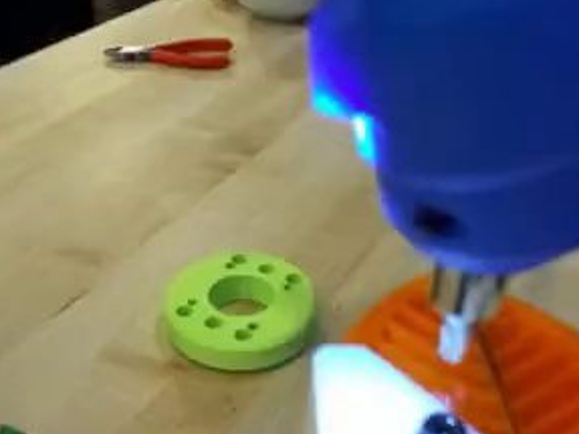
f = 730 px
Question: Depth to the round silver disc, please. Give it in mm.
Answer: I can't see the round silver disc here.

Question: quick q: the point at (350, 285) farther from cam than the table near (3, 194)? Answer yes or no.
Answer: No.

Question: As seen in the photo, which lies farther from the camera: the point at (99, 305) or the point at (89, 79)?
Answer: The point at (89, 79).

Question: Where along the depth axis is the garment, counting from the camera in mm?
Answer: I can't spot any garment.

Question: Where in the image do you see the bright green disc, and how far from the camera (in mm)?
Answer: (241, 311), 435 mm

